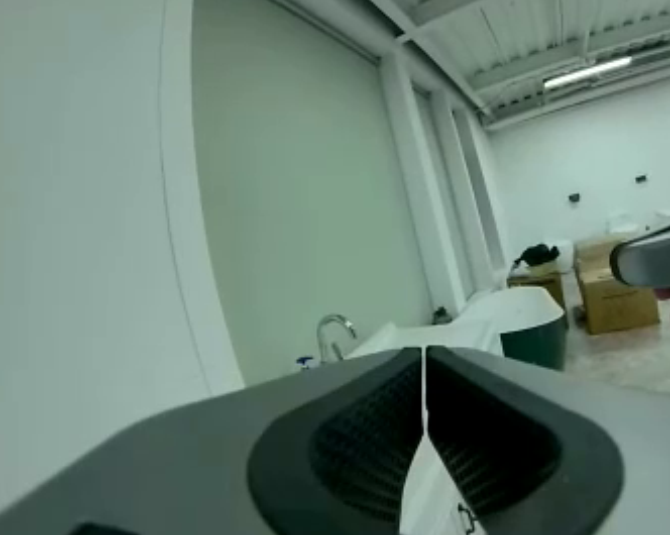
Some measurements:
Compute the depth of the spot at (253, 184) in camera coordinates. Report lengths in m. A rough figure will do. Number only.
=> 1.10
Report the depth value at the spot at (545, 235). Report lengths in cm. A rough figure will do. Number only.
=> 398
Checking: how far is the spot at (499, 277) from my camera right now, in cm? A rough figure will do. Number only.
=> 308
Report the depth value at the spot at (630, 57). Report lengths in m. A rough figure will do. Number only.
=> 1.97
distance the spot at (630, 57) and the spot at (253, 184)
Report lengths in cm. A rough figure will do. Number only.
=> 447
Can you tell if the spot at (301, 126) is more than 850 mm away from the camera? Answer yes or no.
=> Yes
